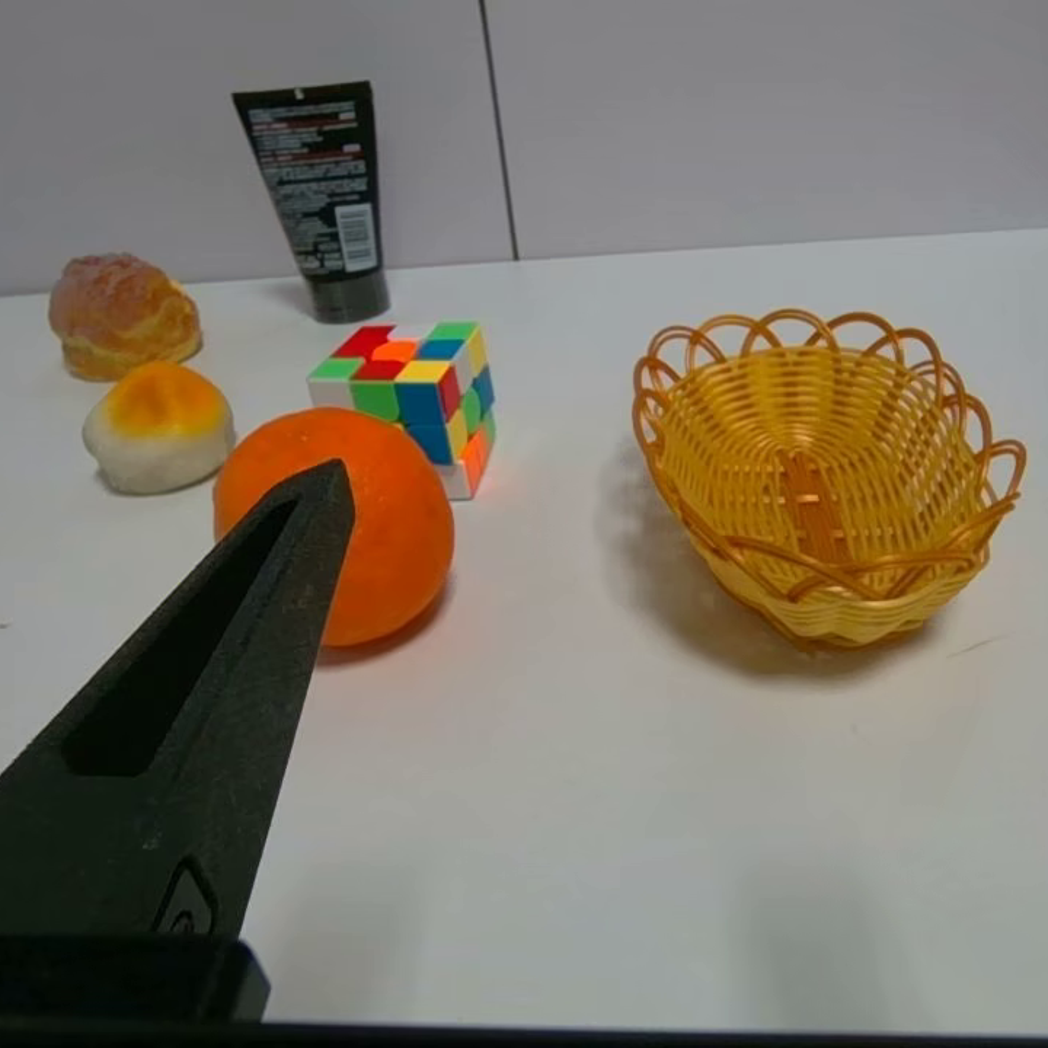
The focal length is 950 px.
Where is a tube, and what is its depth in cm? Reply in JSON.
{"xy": [306, 121], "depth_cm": 51.3}
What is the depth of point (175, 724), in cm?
7.8
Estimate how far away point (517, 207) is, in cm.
63.2
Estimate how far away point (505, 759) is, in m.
0.276
